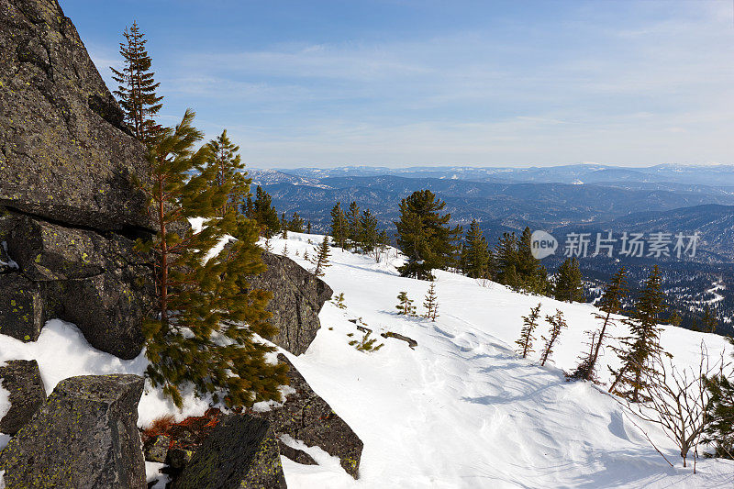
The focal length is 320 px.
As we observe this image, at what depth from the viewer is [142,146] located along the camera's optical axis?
6797 mm

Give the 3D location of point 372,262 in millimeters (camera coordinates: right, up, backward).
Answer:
(838, -2578, -44812)

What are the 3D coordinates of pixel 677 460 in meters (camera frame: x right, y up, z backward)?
(6.88, -4.78, -7.07)

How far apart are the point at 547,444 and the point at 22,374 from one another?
12028mm

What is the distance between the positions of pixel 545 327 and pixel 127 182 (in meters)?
24.4

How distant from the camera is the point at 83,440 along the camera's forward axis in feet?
11.6

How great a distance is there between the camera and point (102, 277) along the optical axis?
5.81 m

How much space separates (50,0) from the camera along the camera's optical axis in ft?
19.5

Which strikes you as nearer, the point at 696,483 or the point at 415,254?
the point at 696,483

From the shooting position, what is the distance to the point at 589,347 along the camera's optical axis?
65.3 feet

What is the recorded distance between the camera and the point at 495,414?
10.7m

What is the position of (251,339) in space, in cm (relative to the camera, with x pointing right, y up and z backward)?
(-266, -220, -737)

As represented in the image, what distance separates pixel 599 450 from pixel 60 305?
43.0ft

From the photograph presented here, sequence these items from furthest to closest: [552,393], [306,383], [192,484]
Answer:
[552,393] → [306,383] → [192,484]

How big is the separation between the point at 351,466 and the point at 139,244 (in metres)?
5.90

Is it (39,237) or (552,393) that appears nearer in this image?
(39,237)

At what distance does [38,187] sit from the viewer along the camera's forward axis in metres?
5.18

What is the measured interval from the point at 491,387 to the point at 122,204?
12.9m

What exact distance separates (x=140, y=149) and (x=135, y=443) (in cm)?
557

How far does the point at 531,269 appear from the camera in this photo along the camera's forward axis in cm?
5509

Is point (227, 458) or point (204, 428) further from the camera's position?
point (204, 428)

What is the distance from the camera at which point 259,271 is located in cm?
683

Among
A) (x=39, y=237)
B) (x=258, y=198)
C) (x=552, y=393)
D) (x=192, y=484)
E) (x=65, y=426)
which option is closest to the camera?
(x=65, y=426)
